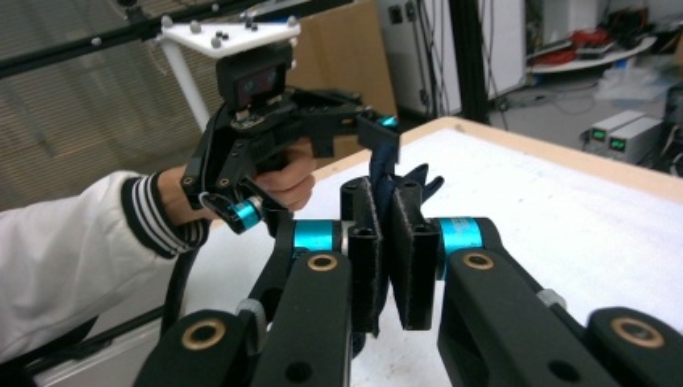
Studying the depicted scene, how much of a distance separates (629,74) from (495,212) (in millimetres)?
2443

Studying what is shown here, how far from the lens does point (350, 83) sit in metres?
1.96

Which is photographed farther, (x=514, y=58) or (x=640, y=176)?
(x=514, y=58)

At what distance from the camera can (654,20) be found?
2481 millimetres

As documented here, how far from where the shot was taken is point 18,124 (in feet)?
5.89

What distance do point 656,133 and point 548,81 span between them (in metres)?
1.35

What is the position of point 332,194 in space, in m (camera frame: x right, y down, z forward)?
(-0.015, 0.003, 0.568)

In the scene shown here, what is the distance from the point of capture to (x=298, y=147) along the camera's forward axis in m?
0.27

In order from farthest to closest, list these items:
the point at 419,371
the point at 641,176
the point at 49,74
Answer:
the point at 49,74, the point at 641,176, the point at 419,371

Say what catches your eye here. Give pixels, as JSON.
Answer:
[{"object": "navy cloth", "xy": [385, 173]}]

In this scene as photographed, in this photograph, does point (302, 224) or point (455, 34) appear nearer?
point (302, 224)

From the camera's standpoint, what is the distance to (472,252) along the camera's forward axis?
0.07 metres

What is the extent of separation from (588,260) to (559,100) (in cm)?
234.8

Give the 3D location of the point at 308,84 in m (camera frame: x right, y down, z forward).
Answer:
(-0.179, -0.582, 1.886)

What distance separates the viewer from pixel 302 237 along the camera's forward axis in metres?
0.09

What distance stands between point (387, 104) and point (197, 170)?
1978 mm

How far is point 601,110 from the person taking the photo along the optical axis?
197.8 centimetres

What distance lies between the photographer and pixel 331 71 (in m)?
1.90
